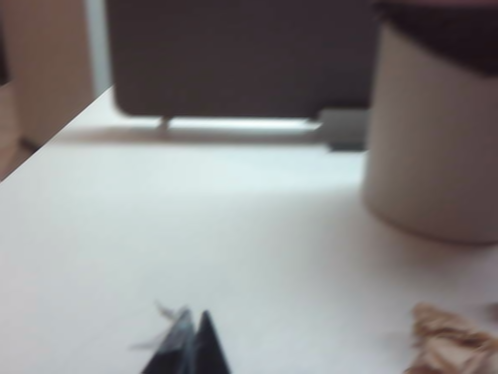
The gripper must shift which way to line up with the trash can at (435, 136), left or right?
Right, judging by the image.
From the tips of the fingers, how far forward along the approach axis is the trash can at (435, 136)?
Around 30.9 centimeters to go.
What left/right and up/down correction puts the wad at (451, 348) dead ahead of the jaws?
Approximately 17.0 centimeters to the right and 17.6 centimeters down.
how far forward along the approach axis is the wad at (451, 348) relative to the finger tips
Estimated 12.5 centimeters.
